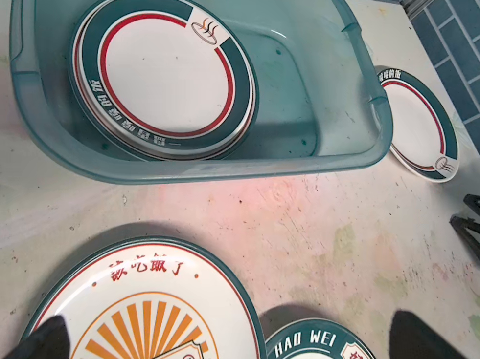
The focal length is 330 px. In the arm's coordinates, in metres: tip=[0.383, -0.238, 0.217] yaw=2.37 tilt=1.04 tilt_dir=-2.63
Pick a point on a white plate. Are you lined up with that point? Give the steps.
White plate: at (154, 307)
Where the gripper would land, going straight down: (117, 322)
Gap right in the image ~ 0.027 m
Gap up in the image ~ 0.011 m
Image right, in the arm's axes = (cos(yaw), sin(yaw)) = (cos(2.37), sin(2.37)) = (-0.717, 0.697)
Image up, in the arm's axes = (-sin(yaw), cos(yaw)) = (-0.697, -0.717)
Move = gap right * image right + gap up * image up = 0.027 * (-0.717, 0.697) + 0.011 * (-0.697, -0.717) = (-0.027, 0.011) m
Goal = tip + move = (0.383, -0.238) + (-0.027, 0.011) = (0.356, -0.227) m
Length of the move = sqrt((-0.027)**2 + 0.011**2) = 0.029 m
Lined up (within 0.02 m)? 0.029 >= 0.02, so no
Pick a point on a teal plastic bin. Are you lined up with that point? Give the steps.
Teal plastic bin: at (301, 42)
Where the gripper would land, going straight down: (117, 322)
Gap right in the image ~ 0.208 m
Gap up in the image ~ 0.339 m
Image right, in the arm's axes = (cos(yaw), sin(yaw)) = (cos(2.37), sin(2.37)) = (-0.717, 0.697)
Image up, in the arm's axes = (-sin(yaw), cos(yaw)) = (-0.697, -0.717)
Move = gap right * image right + gap up * image up = 0.208 * (-0.717, 0.697) + 0.339 * (-0.697, -0.717) = (-0.385, -0.098) m
Goal = tip + move = (0.383, -0.238) + (-0.385, -0.098) = (-0.002, -0.336) m
Length of the move = sqrt((-0.385)**2 + (-0.098)**2) = 0.397 m
Lined up (within 0.02 m)? 0.397 >= 0.02, so no
